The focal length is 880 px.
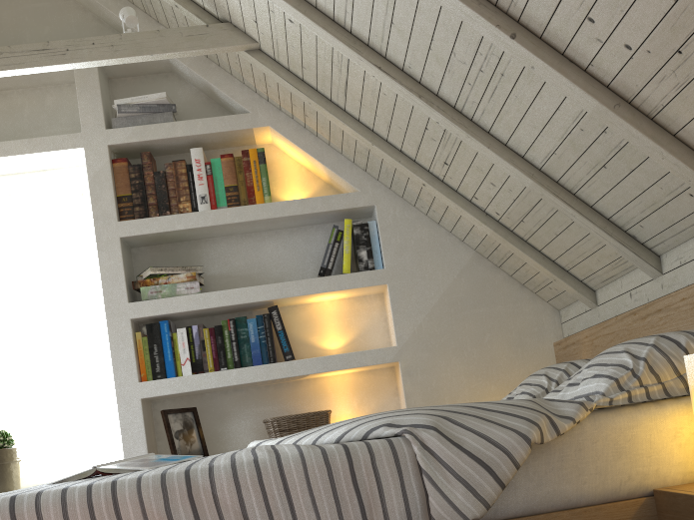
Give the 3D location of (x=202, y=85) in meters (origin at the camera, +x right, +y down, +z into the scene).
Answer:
(-0.61, -0.72, 3.85)

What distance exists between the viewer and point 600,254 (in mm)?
2808

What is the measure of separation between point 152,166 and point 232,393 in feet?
3.24

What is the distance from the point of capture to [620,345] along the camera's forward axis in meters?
2.03

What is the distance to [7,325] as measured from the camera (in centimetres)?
388

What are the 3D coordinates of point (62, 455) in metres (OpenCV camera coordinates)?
(-1.22, 0.84, 3.77)

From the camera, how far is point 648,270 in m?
2.57

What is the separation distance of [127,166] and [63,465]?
128 centimetres

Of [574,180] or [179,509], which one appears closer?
[179,509]

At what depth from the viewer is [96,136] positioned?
369 cm

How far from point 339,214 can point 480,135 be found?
1.22m

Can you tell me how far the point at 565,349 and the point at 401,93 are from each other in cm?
118

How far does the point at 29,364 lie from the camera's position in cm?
385

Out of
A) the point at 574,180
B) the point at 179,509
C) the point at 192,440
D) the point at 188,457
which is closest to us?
the point at 179,509

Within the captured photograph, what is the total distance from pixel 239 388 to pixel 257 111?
1.15 metres

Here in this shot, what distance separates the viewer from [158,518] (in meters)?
1.58

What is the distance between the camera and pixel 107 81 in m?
3.91

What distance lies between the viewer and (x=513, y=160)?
2582 millimetres

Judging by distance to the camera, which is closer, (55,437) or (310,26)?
(310,26)

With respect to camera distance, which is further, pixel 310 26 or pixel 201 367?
pixel 201 367

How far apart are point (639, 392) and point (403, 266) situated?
1903 mm

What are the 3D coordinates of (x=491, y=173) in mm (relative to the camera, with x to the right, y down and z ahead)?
(463, -274, 2835)

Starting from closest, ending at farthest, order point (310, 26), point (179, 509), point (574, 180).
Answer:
point (179, 509), point (574, 180), point (310, 26)
